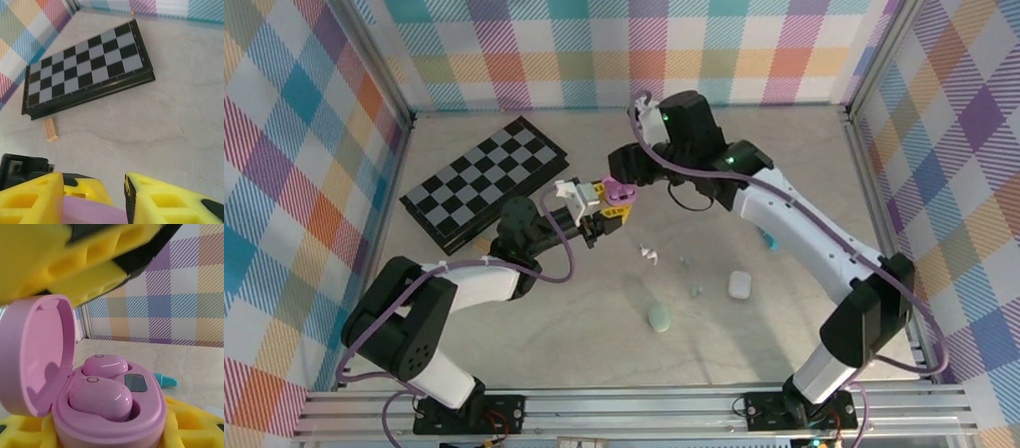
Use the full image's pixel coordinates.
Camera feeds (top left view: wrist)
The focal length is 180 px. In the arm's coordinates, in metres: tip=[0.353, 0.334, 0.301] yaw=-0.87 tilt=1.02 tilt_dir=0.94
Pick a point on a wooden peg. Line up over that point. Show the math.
Wooden peg: at (51, 128)
Spot straight below the gripper: (152, 205)
Error right in the image ≈ -0.220 m
Error up in the image ≈ 0.183 m
Image right, in the arm's axes = (cos(yaw), sin(yaw)) = (cos(-0.87), sin(-0.87)) = (0.645, -0.764)
Image up, in the arm's axes = (-sin(yaw), cos(yaw)) = (0.764, 0.645)
Move = error right · image right + error up · image up = -0.220 · (0.645, -0.764) + 0.183 · (0.764, 0.645) = (-0.002, 0.286) m
Goal = tip + move = (0.353, 0.334) + (-0.002, 0.286) = (0.351, 0.620) m
Distance to move = √((-0.002)² + 0.286²) = 0.286 m
Lined up to begin with (within 0.02 m)? 0.286 ≥ 0.02, so no
